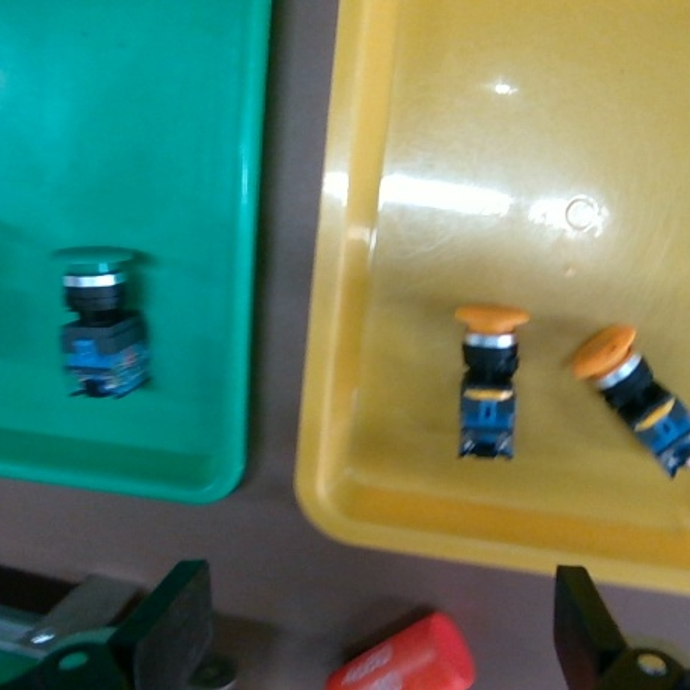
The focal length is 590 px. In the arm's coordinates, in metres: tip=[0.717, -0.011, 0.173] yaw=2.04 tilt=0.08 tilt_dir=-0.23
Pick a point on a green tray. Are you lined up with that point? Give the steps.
Green tray: at (100, 122)
Going straight down, the gripper lands at: (421, 414)
Gap right in the image ≈ -0.172 m
Gap up in the image ≈ 0.163 m
Image right, in the arm's axes = (cos(yaw), sin(yaw)) = (cos(2.04), sin(2.04)) = (-0.452, 0.892)
Image up, in the arm's axes = (-sin(yaw), cos(yaw)) = (-0.892, -0.452)
Move = gap right × image right + gap up × image up = -0.172 × (-0.452, 0.892) + 0.163 × (-0.892, -0.452) = (-0.068, -0.227) m
Goal = tip + move = (0.717, -0.011) + (-0.068, -0.227) = (0.649, -0.238) m
Distance to move = √((-0.068)² + (-0.227)²) = 0.237 m
Lined up (within 0.02 m)? 0.237 ≥ 0.02, so no
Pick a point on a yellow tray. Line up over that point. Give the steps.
Yellow tray: at (663, 167)
Going straight down, the gripper lands at: (421, 414)
Gap right in the image ≈ 0.127 m
Gap up in the image ≈ 0.134 m
Image right, in the arm's axes = (cos(yaw), sin(yaw)) = (cos(2.04), sin(2.04)) = (-0.452, 0.892)
Image up, in the arm's axes = (-sin(yaw), cos(yaw)) = (-0.892, -0.452)
Move = gap right × image right + gap up × image up = 0.127 × (-0.452, 0.892) + 0.134 × (-0.892, -0.452) = (-0.177, 0.053) m
Goal = tip + move = (0.717, -0.011) + (-0.177, 0.053) = (0.540, 0.042) m
Distance to move = √((-0.177)² + 0.053²) = 0.185 m
Lined up before the move (within 0.02 m)? 0.185 ≥ 0.02, so no
